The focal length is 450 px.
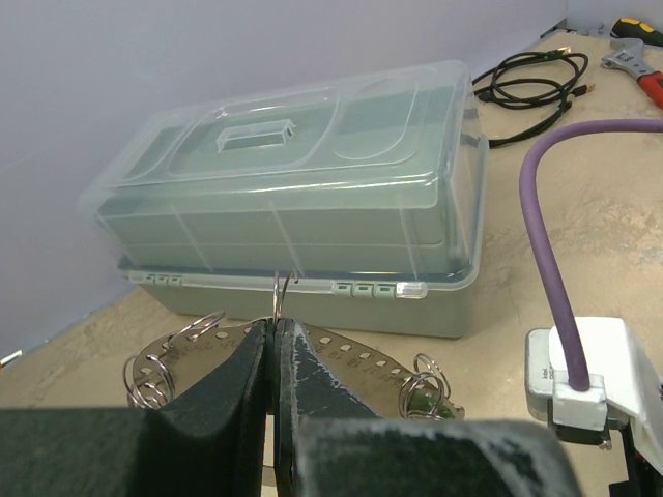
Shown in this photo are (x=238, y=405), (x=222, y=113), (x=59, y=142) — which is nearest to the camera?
(x=238, y=405)

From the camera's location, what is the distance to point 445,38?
0.761 metres

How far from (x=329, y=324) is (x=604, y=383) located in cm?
33.1

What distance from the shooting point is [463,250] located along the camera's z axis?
1.232ft

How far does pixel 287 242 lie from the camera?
1.338 ft

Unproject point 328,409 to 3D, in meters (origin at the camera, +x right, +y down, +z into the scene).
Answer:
(-0.001, 0.028, 0.078)

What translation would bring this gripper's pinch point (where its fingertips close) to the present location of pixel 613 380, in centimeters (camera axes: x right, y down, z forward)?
(13.7, 3.1, 4.8)

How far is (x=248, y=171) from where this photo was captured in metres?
0.406

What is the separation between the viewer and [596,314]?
44.3 cm

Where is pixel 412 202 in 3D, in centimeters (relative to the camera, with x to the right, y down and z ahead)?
(6.0, -3.4, 33.9)

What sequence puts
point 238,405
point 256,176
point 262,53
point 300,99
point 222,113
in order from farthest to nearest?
point 262,53 → point 222,113 → point 300,99 → point 256,176 → point 238,405

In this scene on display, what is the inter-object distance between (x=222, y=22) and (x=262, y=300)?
37.5 cm

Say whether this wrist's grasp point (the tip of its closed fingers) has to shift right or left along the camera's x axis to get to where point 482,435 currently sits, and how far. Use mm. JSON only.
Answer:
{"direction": "right", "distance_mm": 28}

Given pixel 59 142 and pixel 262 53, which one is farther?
pixel 262 53

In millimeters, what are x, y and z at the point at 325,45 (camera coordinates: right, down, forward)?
(-10, -303, 665)

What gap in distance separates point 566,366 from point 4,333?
0.761 metres

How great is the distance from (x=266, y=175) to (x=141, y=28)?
1.023ft

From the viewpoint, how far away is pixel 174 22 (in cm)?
55.2

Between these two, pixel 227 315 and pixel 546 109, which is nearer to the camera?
pixel 227 315

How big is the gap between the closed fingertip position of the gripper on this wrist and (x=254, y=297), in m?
0.346

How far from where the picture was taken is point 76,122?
1.818 feet

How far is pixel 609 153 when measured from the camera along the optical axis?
58.3cm

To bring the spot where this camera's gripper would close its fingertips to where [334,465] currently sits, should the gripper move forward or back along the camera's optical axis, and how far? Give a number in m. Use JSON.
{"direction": "back", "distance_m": 0.116}

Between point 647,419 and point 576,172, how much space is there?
461mm

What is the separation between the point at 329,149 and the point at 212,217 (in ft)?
0.419

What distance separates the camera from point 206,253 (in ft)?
1.495
